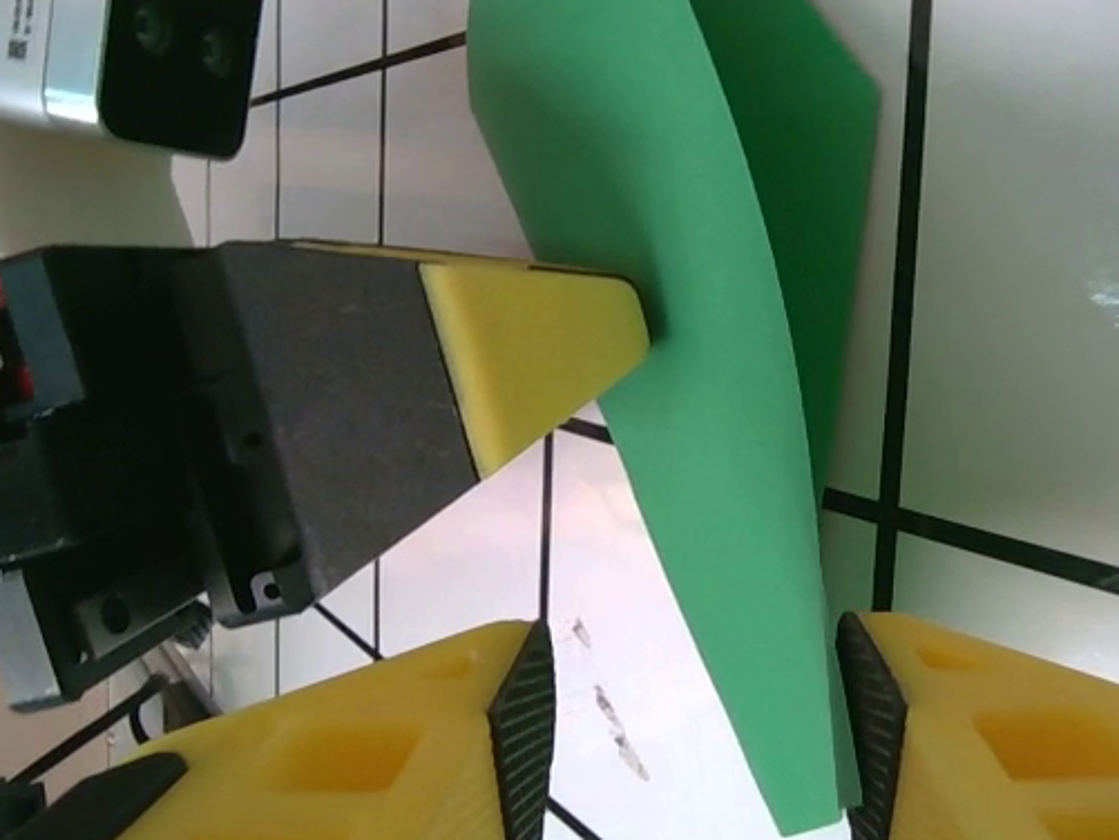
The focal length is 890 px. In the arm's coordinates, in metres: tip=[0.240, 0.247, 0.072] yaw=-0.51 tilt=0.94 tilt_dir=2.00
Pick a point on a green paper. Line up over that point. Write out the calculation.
Green paper: pixel (595, 83)
Going straight down, the gripper lands at: (995, 565)
Offset right in the image ≈ -0.065 m
Offset up in the image ≈ 0.086 m
Image right, in the arm's axes = (cos(yaw), sin(yaw)) = (cos(-0.51), sin(-0.51)) = (0.873, -0.488)
Image up, in the arm's axes = (-sin(yaw), cos(yaw)) = (0.488, 0.873)
Move = offset right · image right + offset up · image up = -0.065 · (0.873, -0.488) + 0.086 · (0.488, 0.873) = (-0.015, 0.107) m
New position = tip + move = (0.240, 0.247) + (-0.015, 0.107) = (0.225, 0.354) m
Distance to move = √((-0.015)² + 0.107²) = 0.108 m
Lined up already (within 0.02 m)? 0.108 ≥ 0.02, so no
